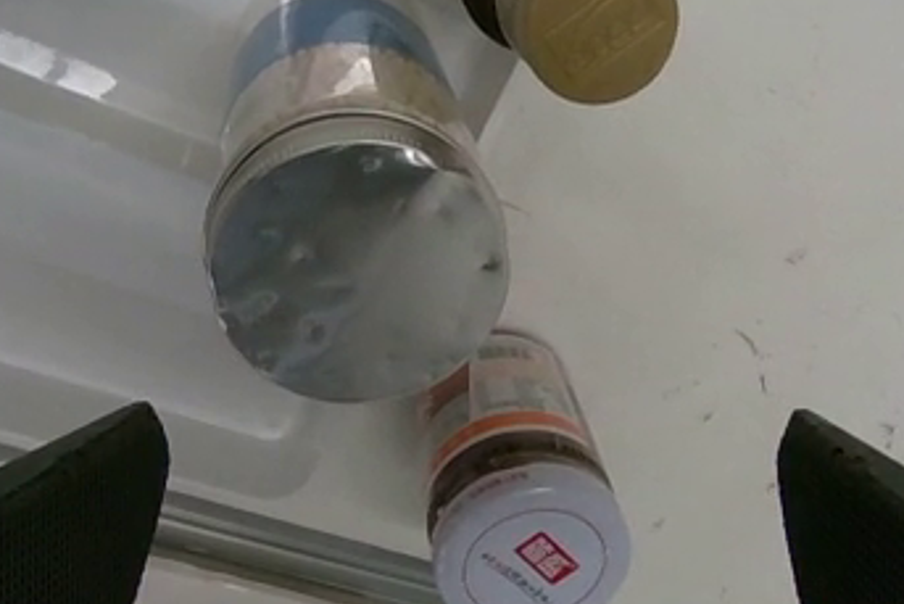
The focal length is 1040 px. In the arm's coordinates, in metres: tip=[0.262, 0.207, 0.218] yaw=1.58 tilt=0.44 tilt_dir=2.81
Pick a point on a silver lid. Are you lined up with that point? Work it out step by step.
Silver lid: at (357, 233)
Where the gripper would land: (436, 280)
Offset right in the picture ≈ -0.014 m
Offset up in the picture ≈ 0.010 m
Picture right, in the arm's axes = (cos(yaw), sin(yaw)) = (cos(1.58), sin(1.58)) = (-0.009, 1.000)
Picture up, in the arm's axes = (-sin(yaw), cos(yaw)) = (-1.000, -0.009)
Move = offset right × picture right + offset up × picture up = -0.014 × (-0.009, 1.000) + 0.010 × (-1.000, -0.009) = (-0.010, -0.014) m
Target = tip + move = (0.262, 0.207) + (-0.010, -0.014) = (0.252, 0.193) m
Distance to move = √((-0.010)² + (-0.014)²) = 0.017 m
Lined up (within 0.02 m)? 0.017 < 0.02, so yes
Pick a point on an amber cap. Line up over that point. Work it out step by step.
Amber cap: at (583, 3)
Where the gripper would land: (436, 280)
Offset right in the picture ≈ 0.026 m
Offset up in the picture ≈ 0.051 m
Picture right, in the arm's axes = (cos(yaw), sin(yaw)) = (cos(1.58), sin(1.58)) = (-0.009, 1.000)
Picture up, in the arm's axes = (-sin(yaw), cos(yaw)) = (-1.000, -0.009)
Move = offset right × picture right + offset up × picture up = 0.026 × (-0.009, 1.000) + 0.051 × (-1.000, -0.009) = (-0.051, 0.026) m
Target = tip + move = (0.262, 0.207) + (-0.051, 0.026) = (0.211, 0.233) m
Distance to move = √((-0.051)² + 0.026²) = 0.057 m
Lined up before the move (within 0.02 m)? 0.057 ≥ 0.02, so no
